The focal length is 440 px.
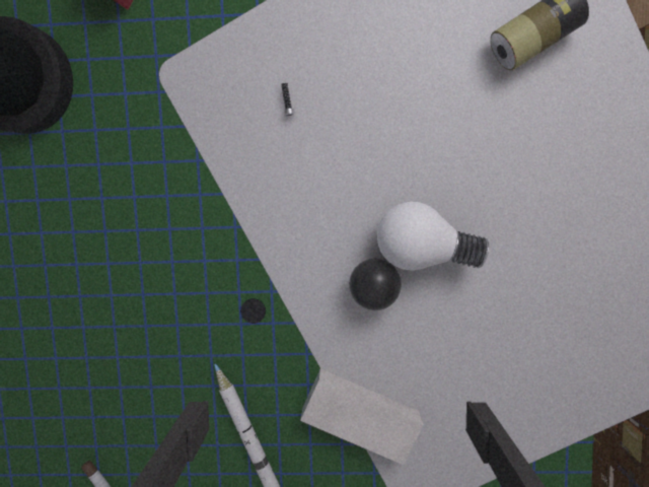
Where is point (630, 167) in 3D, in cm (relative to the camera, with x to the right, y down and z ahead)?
(25.2, -6.2, 36.5)

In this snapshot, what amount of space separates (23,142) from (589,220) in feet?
1.60

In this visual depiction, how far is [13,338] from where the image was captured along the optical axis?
1.333 feet

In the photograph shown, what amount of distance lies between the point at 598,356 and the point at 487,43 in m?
0.28

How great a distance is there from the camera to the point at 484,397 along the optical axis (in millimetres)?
395

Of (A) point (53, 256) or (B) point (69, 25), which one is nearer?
(B) point (69, 25)

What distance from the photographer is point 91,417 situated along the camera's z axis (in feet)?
1.36

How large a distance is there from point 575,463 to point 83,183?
0.50 m

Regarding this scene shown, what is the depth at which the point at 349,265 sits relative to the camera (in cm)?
38.4

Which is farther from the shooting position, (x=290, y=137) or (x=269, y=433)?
(x=269, y=433)

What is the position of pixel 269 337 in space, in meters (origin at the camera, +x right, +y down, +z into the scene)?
(-0.050, 0.084, 0.396)

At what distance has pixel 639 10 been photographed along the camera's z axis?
110.8 centimetres

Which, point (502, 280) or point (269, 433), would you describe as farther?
point (269, 433)

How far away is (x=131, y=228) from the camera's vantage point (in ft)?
1.27

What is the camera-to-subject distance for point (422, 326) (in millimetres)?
389

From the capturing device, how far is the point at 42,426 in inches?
16.40

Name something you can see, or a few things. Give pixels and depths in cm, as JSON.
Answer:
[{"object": "marker", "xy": [245, 430], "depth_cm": 39.6}, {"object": "bolt", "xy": [287, 100], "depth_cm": 36.2}, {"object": "block", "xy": [362, 416], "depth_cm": 37.7}, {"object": "coin", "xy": [253, 310], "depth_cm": 39.2}, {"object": "bulb", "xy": [426, 239], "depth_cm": 32.6}, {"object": "ball", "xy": [374, 284], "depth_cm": 34.3}]

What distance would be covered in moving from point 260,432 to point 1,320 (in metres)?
0.26
